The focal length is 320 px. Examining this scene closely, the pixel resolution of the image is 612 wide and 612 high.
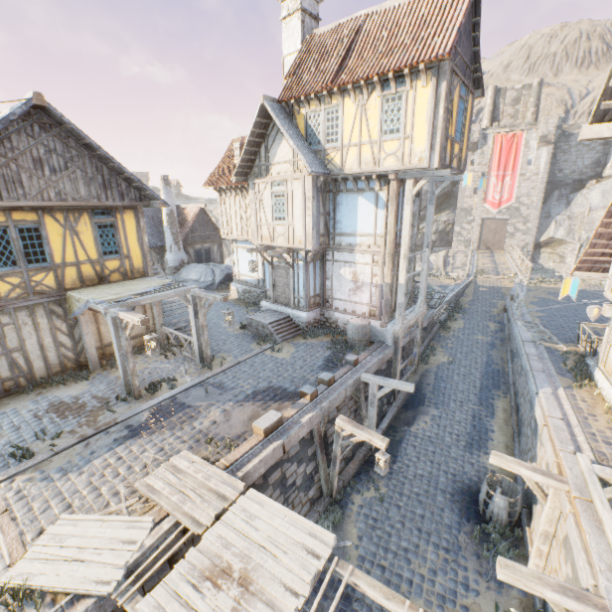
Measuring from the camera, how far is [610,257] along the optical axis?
10087 mm

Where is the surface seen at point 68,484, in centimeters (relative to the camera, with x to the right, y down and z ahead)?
(-527, 395, 701)

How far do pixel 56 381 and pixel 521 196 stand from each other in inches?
1829

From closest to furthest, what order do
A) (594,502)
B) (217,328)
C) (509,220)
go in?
1. (594,502)
2. (217,328)
3. (509,220)

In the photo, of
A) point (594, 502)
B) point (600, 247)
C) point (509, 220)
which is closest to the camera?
point (594, 502)

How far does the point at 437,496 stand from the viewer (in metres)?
10.3

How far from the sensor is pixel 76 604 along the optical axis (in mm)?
4837

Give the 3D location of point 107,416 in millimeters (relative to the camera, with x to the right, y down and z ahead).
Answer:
(-5805, 3250, 9299)

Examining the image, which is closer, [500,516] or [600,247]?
[500,516]

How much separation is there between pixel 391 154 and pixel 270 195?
5728mm

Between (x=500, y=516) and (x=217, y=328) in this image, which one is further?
(x=217, y=328)

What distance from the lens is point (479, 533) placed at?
9045 mm

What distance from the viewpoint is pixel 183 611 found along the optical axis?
4.54m

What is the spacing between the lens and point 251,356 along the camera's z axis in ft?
42.1

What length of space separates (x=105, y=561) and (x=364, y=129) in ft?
44.7

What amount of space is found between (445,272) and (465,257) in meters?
18.5

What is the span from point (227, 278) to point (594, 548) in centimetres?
2282

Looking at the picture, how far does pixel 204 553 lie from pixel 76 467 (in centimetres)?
431

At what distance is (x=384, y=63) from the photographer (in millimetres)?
10635

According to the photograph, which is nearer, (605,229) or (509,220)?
(605,229)

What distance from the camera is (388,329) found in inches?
532

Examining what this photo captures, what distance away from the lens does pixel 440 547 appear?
873 cm

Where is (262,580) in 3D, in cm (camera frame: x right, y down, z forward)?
(-67, 424, 486)
